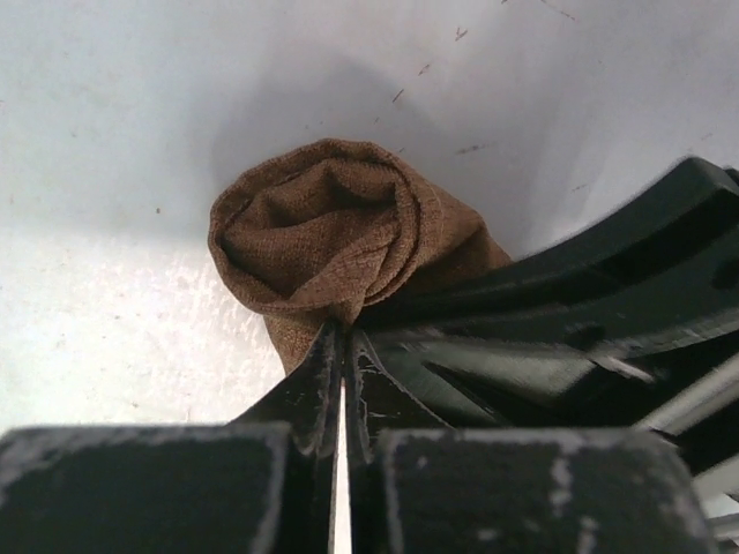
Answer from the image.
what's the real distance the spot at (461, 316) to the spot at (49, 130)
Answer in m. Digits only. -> 0.12
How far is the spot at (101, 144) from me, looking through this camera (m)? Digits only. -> 0.13
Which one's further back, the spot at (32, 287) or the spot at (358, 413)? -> spot at (32, 287)
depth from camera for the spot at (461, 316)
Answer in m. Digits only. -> 0.16
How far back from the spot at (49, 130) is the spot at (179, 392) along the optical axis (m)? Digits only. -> 0.05
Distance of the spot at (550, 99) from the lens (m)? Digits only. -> 0.18
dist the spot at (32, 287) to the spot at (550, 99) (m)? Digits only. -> 0.18
